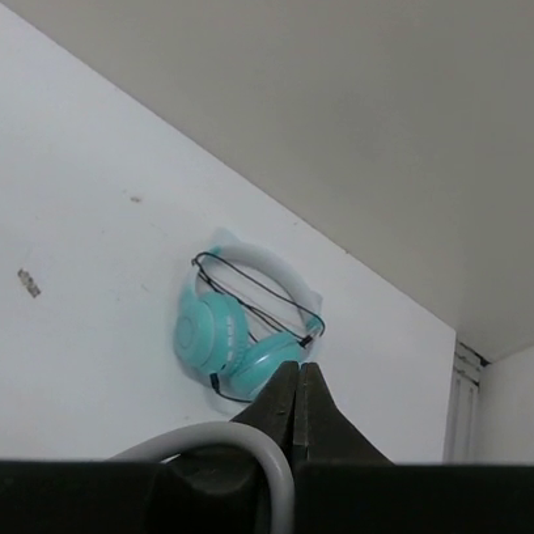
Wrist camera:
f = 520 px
[request] How far am I from the headphones, measured at the fingertips?
A. 77.8 centimeters
B. 18.2 centimeters
C. 37.7 centimeters
D. 8.8 centimeters
[reply] C
